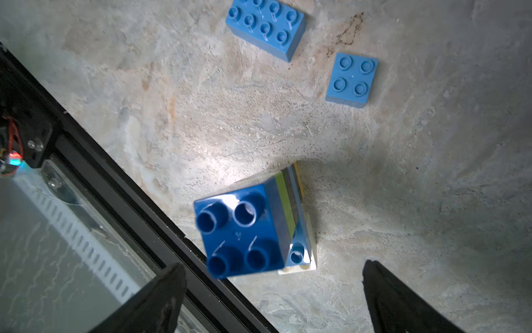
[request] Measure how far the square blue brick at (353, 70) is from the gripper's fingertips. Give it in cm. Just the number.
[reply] 14.5
